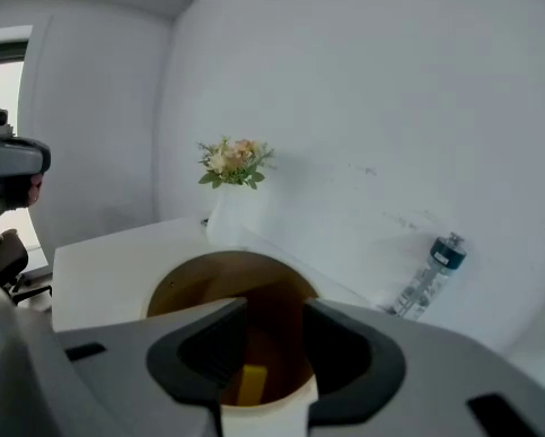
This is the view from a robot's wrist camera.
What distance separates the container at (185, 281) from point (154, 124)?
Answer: distance from the container at (185, 281) to point (154, 124) is roughly 1.443m
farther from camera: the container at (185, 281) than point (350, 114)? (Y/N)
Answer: N
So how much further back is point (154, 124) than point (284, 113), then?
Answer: From the viewpoint, point (154, 124) is farther than point (284, 113) by approximately 0.632m.
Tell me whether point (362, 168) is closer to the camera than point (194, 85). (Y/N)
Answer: Y
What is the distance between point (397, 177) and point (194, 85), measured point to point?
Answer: A straight line from point (397, 177) to point (194, 85) would be 0.936m long.
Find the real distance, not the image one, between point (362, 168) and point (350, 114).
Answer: The straight-line distance between point (362, 168) and point (350, 114) is 0.131m.
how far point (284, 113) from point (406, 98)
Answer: Between point (284, 113) and point (406, 98), the distance is 0.308m.
